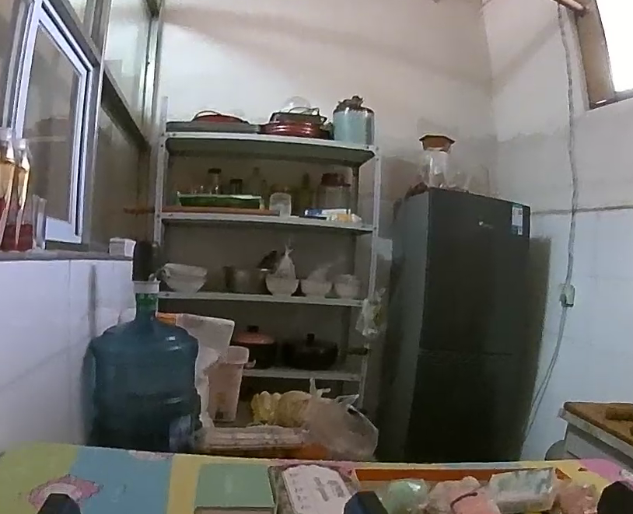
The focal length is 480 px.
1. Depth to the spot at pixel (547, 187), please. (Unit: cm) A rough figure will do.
231 cm.
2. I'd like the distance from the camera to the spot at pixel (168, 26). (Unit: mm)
2432 mm.
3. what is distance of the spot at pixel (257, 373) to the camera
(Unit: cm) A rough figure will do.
208 cm.
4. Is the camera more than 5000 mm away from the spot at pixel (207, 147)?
No.
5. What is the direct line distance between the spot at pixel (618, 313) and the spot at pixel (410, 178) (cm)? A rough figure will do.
133 cm.
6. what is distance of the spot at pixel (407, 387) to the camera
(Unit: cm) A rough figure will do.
213 cm.
